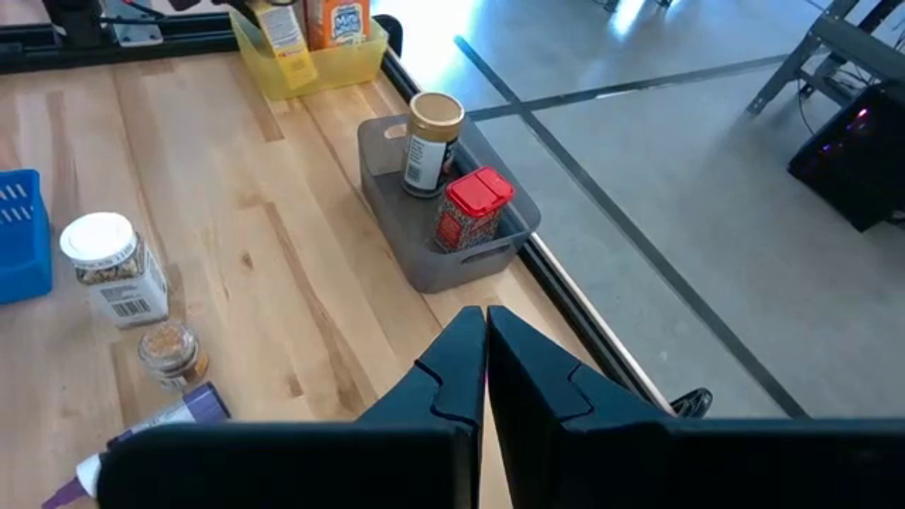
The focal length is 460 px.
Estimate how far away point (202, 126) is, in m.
0.563
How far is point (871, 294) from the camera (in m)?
1.930
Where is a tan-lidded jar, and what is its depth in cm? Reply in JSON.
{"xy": [434, 108], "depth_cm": 48.5}
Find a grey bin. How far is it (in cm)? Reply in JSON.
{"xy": [439, 269], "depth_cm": 44.5}
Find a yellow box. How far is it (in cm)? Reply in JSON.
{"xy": [347, 64], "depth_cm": 63.6}
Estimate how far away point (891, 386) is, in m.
1.660
